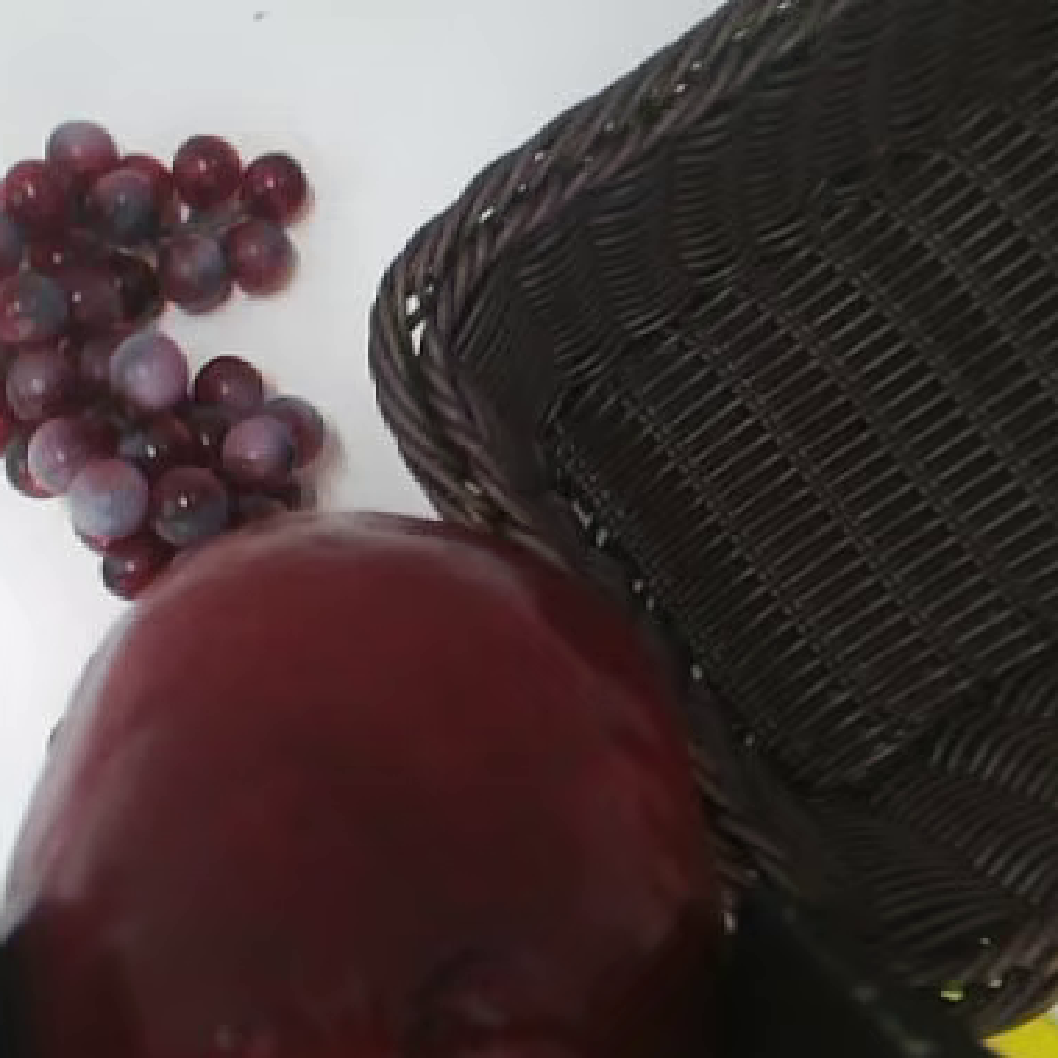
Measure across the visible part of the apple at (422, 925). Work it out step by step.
True size ≈ 5.8 cm
Edges: (6, 925), (722, 925)
Size in pixels = 722 − 6 = 716 px
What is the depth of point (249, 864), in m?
0.099
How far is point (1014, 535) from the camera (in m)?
0.345
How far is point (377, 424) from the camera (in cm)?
37.3
